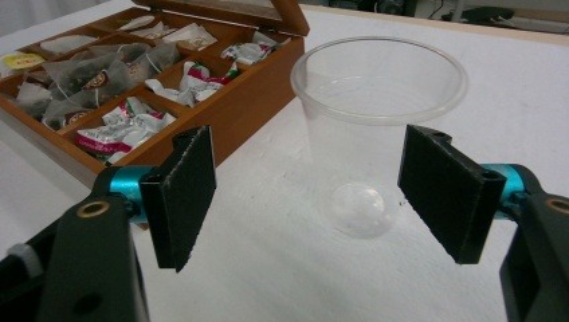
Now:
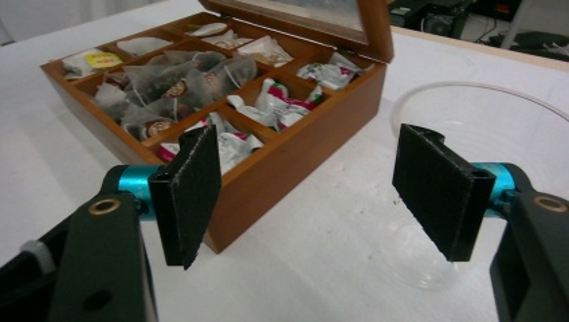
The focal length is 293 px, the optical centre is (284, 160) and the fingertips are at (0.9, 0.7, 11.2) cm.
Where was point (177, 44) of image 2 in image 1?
[103, 39]
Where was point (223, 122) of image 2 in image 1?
[142, 105]
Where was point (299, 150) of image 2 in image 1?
[217, 124]
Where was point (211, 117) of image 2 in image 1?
[129, 102]
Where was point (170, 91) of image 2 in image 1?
[90, 82]
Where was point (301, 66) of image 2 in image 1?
[224, 48]
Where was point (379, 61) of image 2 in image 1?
[295, 34]
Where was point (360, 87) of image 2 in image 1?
[275, 60]
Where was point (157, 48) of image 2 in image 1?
[82, 45]
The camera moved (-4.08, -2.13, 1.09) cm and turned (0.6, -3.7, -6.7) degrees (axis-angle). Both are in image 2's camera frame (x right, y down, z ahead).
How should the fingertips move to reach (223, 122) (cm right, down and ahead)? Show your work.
In image 1: (142, 105)
Lens distortion: small
Corrected for the turn = (142, 105) rotated by (-0.6, 3.7, 6.7) degrees = (172, 95)
Shift in x = 172 - 223 = -51 px
Pixels from centre = 172 - 284 = -112 px
Depth = (focal length * move right - pixels from centre * move ahead) / shift = (293 * (-4.08) - (-112) * 1.09) / (-51) = (-1195.44 - (-122.08)) / (-51) = -1073.36 / (-51) = 21.0 cm
Right of the camera = (x - centre x) * depth / focal length = (223 - 284) * 21.0 / 293 = -4.4 cm
Down from the camera = (y - centre y) * depth / focal length = (122 - 160) * 21.0 / 293 = -2.7 cm
Offset = (right, down, depth) - fingertips = (-4.4, -2.7, 21.0) - (0.9, 0.7, 11.2) = (-5.3, -3.4, 9.8) cm
If I closed now, would that point be between the fingertips? no
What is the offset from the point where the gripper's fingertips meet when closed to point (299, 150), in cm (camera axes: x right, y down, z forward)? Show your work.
In image 1: (217, 124)
Lens distortion: small
Corrected for the turn = (217, 124) rotated by (-0.6, 3.7, 6.7) degrees = (241, 121)
Shift in x = 241 - 299 = -58 px
Pixels from centre = 241 - 284 = -43 px
Depth = (focal length * move right - pixels from centre * move ahead) / shift = (293 * (-4.08) - (-43) * 1.09) / (-58) = (-1195.44 - (-46.87)) / (-58) = -1148.57 / (-58) = 19.8 cm
Right of the camera = (x - centre x) * depth / focal length = (299 - 284) * 19.8 / 293 = 1.0 cm
Down from the camera = (y - centre y) * depth / focal length = (150 - 160) * 19.8 / 293 = -0.7 cm
Offset = (right, down, depth) - fingertips = (1.0, -0.7, 19.8) - (0.9, 0.7, 11.2) = (0.1, -1.4, 8.6) cm
If I closed now, would that point be between the fingertips? no
